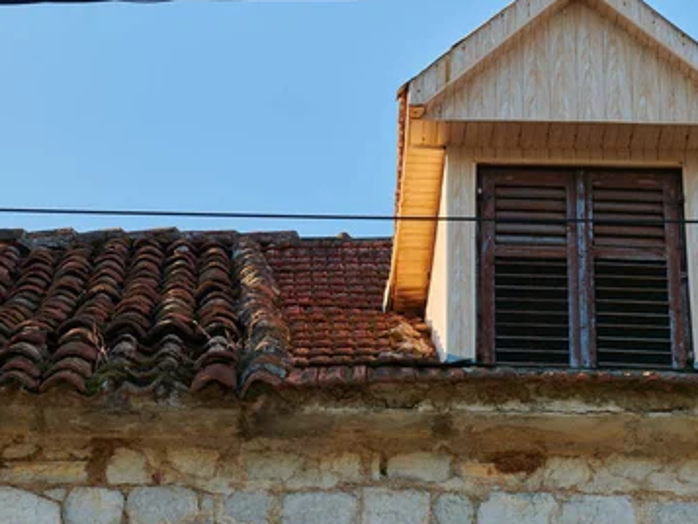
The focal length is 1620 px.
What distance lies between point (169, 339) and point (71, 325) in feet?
1.62

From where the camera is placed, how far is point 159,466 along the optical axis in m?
7.10

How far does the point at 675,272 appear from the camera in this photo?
8145 mm

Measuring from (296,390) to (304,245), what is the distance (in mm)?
3953

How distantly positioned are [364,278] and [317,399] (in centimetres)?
324

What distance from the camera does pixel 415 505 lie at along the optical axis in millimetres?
7057

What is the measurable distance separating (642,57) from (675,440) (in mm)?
2117

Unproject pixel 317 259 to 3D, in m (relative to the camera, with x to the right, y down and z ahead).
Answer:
(-0.20, -0.02, 10.44)

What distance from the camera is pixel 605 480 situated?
714 cm

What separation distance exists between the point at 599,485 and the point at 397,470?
0.88m

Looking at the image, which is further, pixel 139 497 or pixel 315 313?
pixel 315 313

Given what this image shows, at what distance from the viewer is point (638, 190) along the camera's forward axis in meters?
8.36

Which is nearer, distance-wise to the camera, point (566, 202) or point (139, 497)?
point (139, 497)

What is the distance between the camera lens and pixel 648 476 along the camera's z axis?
7.15 metres

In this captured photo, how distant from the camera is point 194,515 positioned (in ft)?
23.0

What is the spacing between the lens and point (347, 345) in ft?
26.8

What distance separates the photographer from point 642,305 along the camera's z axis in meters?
8.05

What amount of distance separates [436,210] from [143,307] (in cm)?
194

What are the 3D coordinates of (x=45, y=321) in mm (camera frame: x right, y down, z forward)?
(-1421, 280, 7532)

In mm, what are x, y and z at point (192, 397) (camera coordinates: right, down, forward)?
(-656, 571, 6773)
